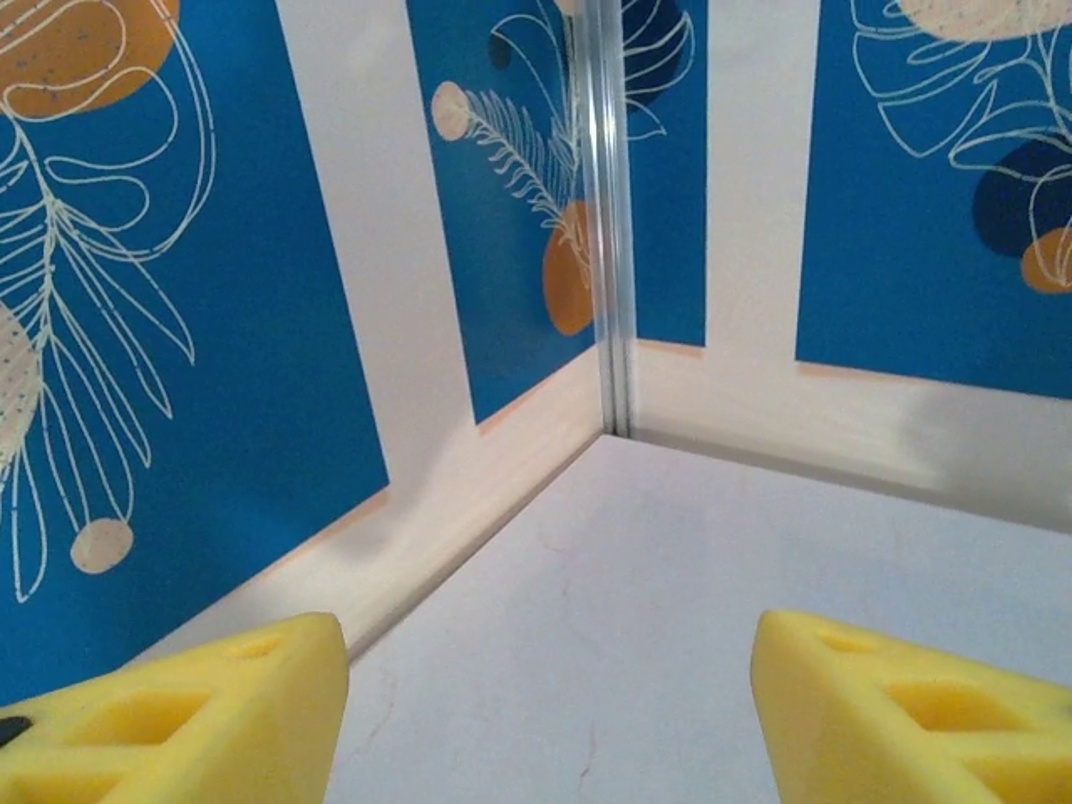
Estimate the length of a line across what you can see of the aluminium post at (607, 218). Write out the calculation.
Physical size ≈ 5.5 cm
Opposite edges: (586, 219), (630, 217)
Size in pixels = sqrt((630 - 586)^2 + (219 - 217)^2) = 44 px
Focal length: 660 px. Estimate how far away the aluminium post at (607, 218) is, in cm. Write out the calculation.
Distance = focal length * physical size / size in pixels = 660 * 5.5 / 44 = 82.5 cm
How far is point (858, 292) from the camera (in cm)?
70.3
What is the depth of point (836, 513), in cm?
70.8
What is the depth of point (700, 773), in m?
0.464
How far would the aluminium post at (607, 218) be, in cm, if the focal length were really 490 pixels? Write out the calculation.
Distance = focal length * physical size / size in pixels = 490 * 5.5 / 44 = 61.2 cm
